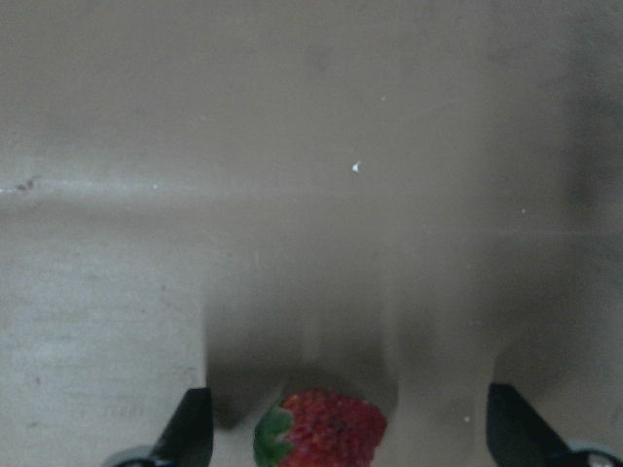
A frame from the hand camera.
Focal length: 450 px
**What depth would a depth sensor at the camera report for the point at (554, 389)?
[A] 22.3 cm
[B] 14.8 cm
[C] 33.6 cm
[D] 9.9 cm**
B

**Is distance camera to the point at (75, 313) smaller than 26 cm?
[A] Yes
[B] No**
A

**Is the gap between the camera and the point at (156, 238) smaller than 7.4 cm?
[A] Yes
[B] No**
B

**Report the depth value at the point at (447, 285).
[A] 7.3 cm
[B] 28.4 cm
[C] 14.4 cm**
C

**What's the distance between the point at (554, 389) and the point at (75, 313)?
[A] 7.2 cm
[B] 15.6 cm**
B

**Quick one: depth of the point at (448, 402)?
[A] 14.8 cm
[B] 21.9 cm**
A

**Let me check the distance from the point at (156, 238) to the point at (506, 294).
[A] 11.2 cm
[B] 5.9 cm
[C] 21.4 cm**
A

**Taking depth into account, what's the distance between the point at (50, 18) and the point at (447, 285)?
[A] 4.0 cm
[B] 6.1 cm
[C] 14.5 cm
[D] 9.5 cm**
C

